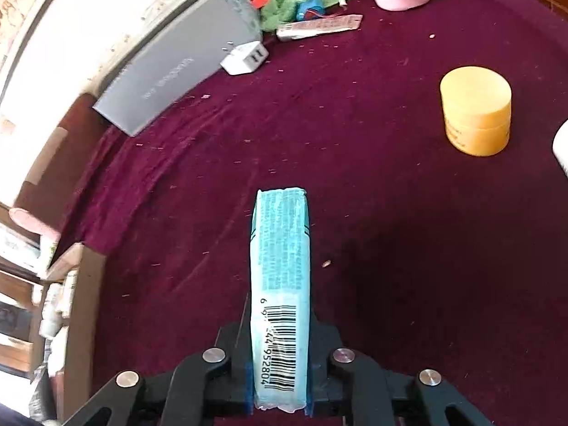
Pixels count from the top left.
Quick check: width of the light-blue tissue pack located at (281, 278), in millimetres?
about 18 millimetres
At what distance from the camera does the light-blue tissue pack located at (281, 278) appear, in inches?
about 3.3 inches
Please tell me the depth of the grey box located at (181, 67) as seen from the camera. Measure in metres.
about 0.340 metres
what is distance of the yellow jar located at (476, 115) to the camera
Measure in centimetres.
about 9.7 centimetres
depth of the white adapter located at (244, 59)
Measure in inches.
about 11.0 inches
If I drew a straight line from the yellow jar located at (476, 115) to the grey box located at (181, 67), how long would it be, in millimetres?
about 381 millimetres
